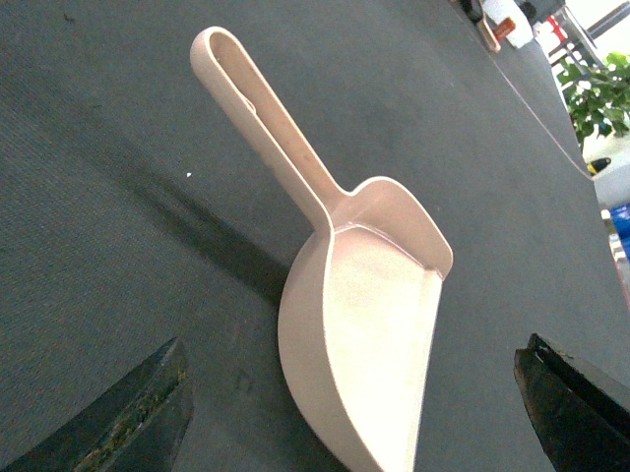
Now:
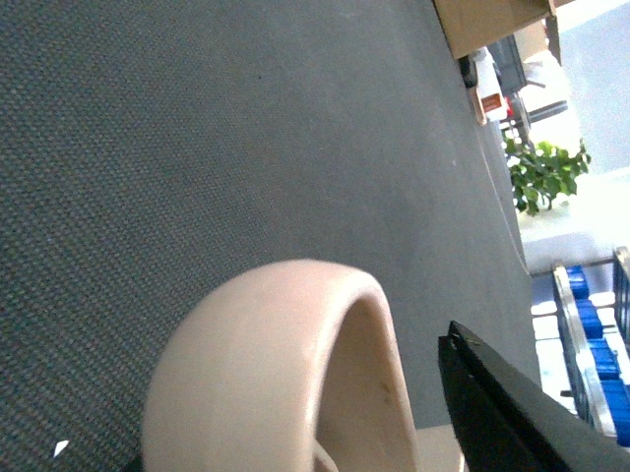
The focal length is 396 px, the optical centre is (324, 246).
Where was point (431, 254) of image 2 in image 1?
[419, 142]
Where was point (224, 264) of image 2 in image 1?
hidden
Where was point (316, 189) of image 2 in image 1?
[297, 96]
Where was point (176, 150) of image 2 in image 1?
hidden
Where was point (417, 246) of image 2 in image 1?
[401, 135]
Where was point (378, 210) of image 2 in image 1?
[355, 111]
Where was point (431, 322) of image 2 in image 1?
[421, 182]
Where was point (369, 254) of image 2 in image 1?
[348, 133]
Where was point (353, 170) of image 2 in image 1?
[328, 87]
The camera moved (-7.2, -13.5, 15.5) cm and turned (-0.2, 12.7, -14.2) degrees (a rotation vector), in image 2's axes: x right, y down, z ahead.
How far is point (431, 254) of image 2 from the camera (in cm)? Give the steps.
In image 1: (419, 142)
Lens distortion: small
With the camera's turn undone = (419, 142) rotated by (0.2, -12.7, 14.2) degrees = (352, 159)
Parallax in y = 159 - 254 = -95 px
Pixels from centre = 159 - 246 = -87 px
Depth = (focal length * move down - pixels from centre * move ahead) / parallax = (396 * (-13.5) - (-87) * 15.5) / (-95) = (-5346 - (-1348.5)) / (-95) = -3997.5 / (-95) = 42.1 cm
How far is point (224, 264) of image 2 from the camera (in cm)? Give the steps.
In image 1: hidden, so can't triangulate
Estimated depth ~ 15.6 cm
